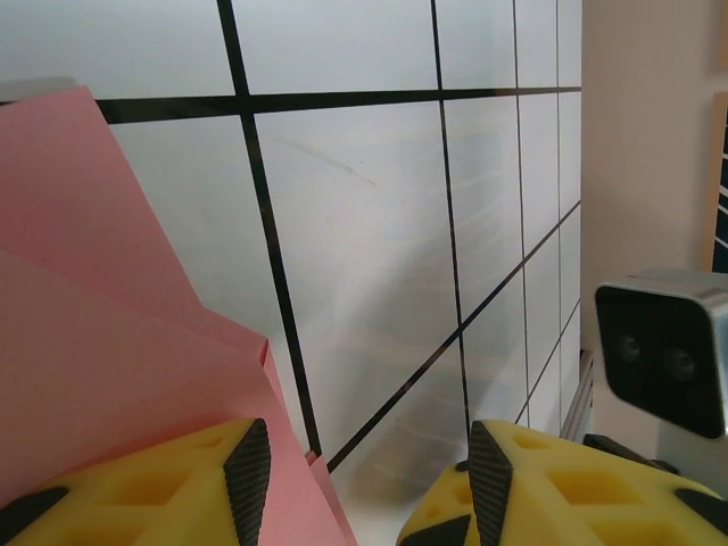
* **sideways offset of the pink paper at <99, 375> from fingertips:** left 44 millimetres
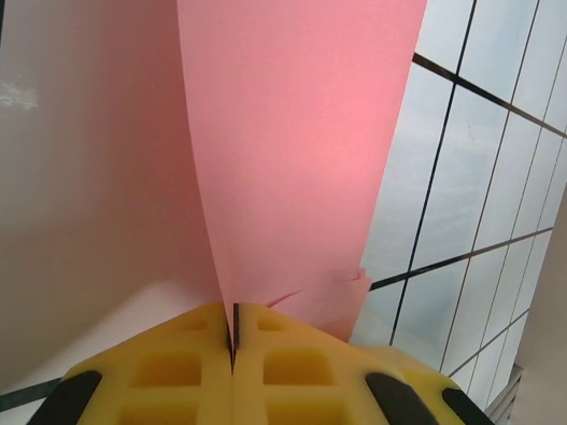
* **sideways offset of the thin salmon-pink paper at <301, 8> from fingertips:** right 19 millimetres
